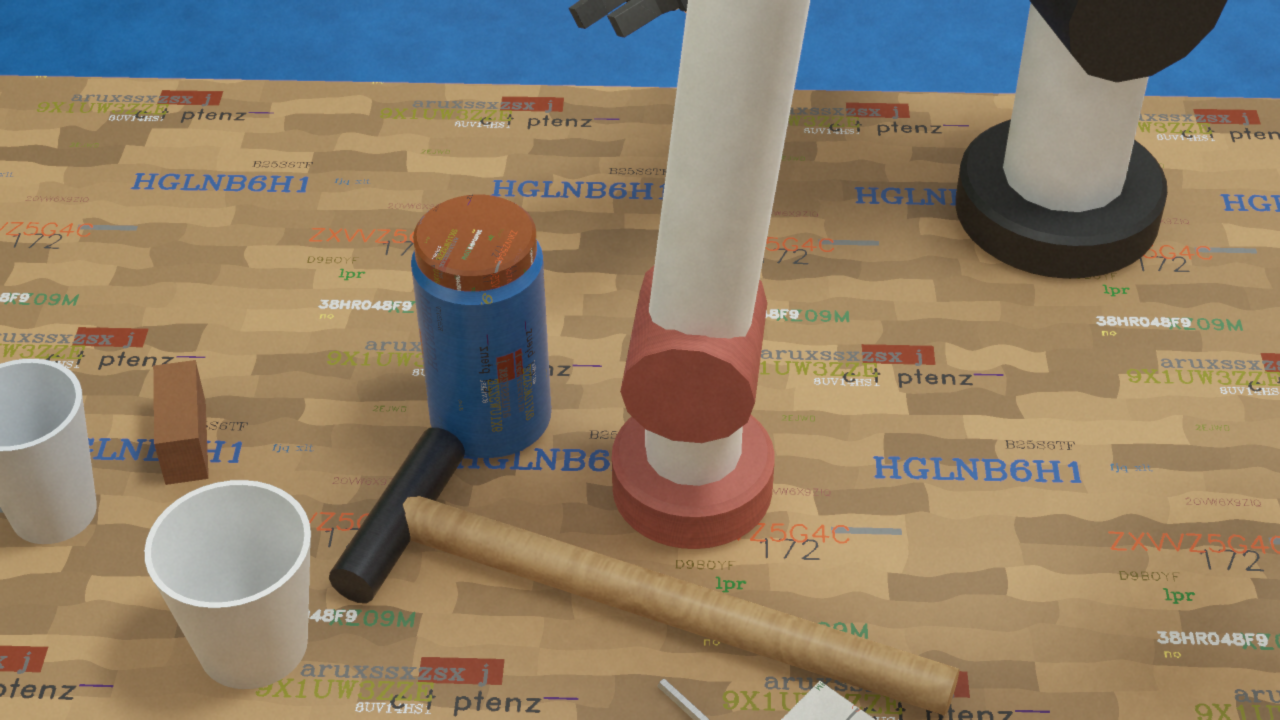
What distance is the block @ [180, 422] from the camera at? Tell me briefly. Looking through the camera, the block @ [180, 422] is about 106.5 centimetres away.
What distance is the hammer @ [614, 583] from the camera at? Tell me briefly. Looking through the camera, the hammer @ [614, 583] is about 99.7 centimetres away.
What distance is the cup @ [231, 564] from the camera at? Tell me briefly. Looking through the camera, the cup @ [231, 564] is about 99.5 centimetres away.
